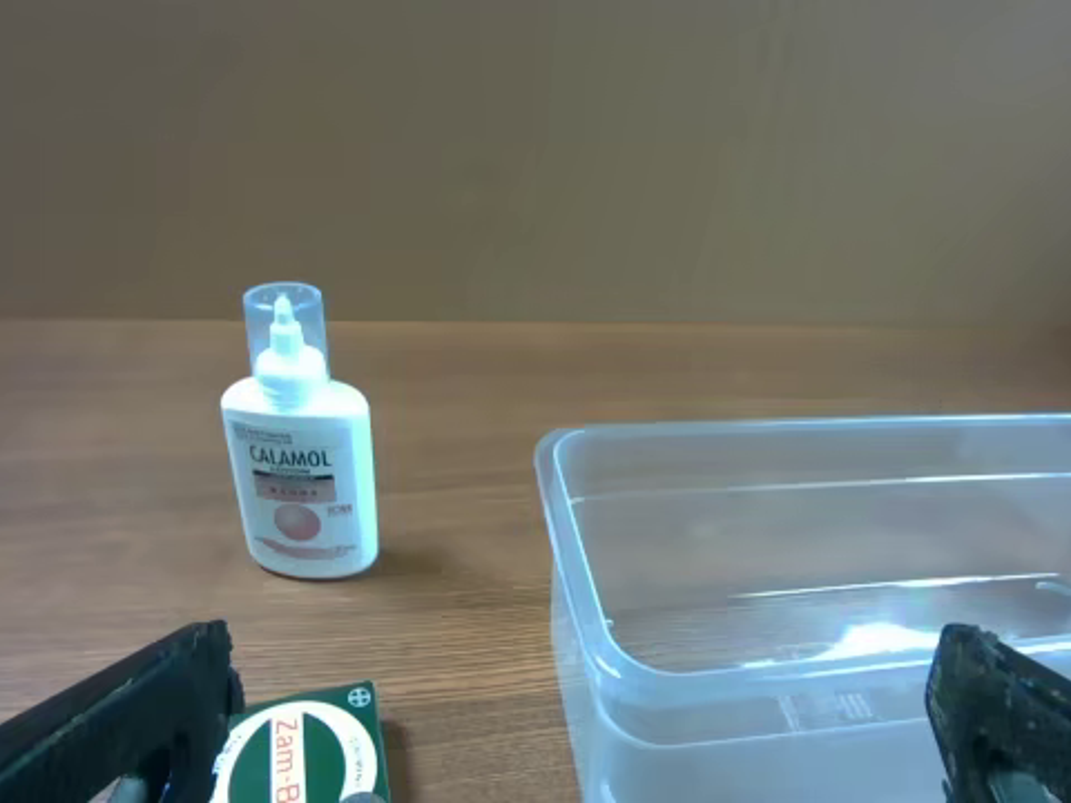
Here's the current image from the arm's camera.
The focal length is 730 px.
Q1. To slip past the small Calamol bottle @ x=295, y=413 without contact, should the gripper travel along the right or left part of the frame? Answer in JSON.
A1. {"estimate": "right"}

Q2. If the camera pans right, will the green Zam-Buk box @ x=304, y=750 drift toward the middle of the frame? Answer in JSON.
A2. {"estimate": "no"}

